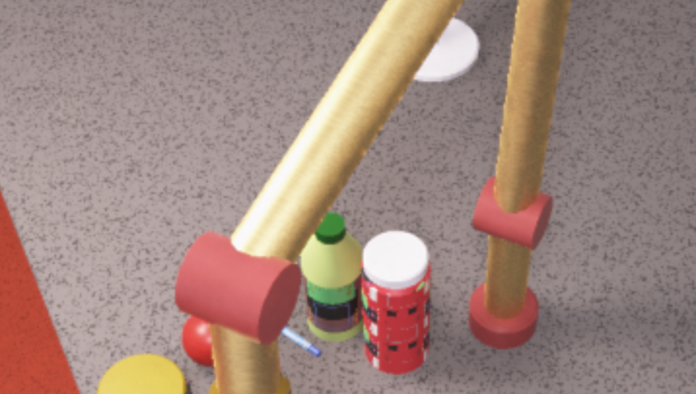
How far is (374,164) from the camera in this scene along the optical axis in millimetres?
1448

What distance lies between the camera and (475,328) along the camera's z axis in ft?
4.15

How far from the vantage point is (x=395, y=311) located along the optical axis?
116.8 cm

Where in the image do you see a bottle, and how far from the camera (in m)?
[333,280], 1.207 m

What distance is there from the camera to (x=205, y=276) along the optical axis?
74.4cm

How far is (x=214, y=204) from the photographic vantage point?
1415 millimetres
